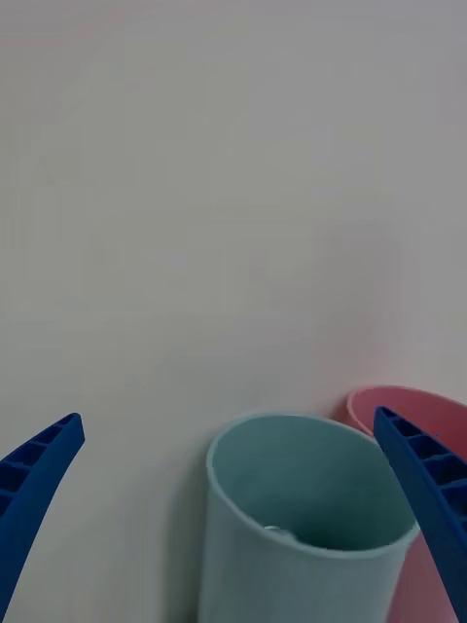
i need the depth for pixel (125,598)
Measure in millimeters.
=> 324
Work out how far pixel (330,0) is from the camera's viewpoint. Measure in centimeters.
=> 30.0
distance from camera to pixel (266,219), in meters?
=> 0.312
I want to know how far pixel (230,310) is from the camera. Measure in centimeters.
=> 31.2
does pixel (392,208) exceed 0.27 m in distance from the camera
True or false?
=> true
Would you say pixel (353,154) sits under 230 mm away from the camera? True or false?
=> false
